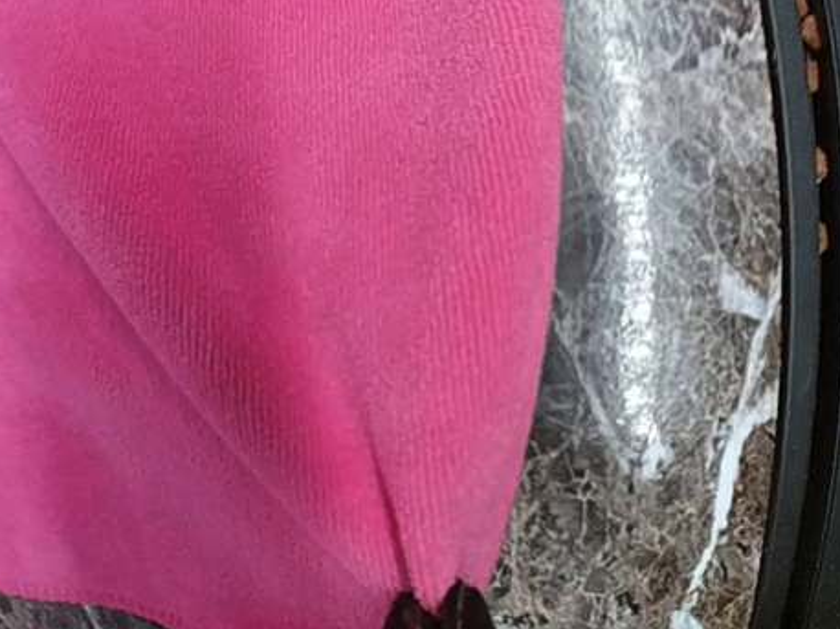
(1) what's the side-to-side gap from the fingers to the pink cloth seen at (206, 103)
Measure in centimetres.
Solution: 4.5 to the left
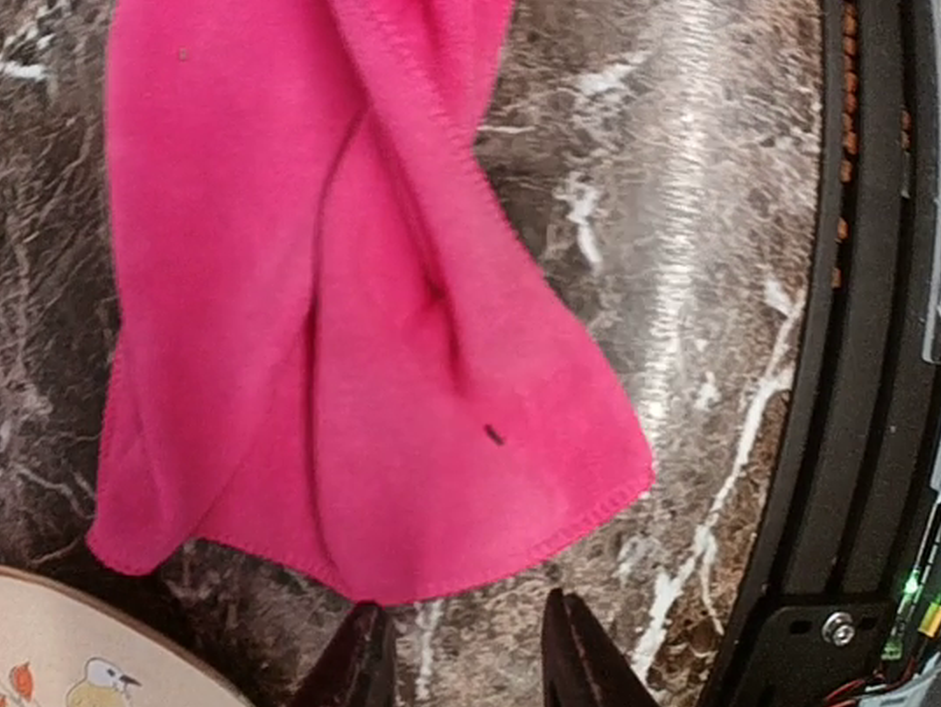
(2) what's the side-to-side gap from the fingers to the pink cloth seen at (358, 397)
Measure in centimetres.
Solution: 3.1 to the left
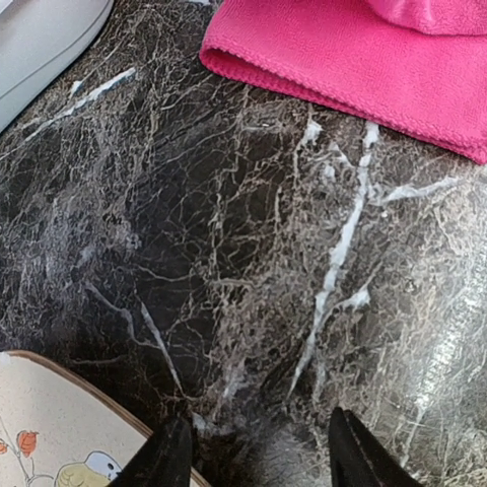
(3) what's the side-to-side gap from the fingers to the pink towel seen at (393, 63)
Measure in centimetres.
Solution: 5.7 to the right
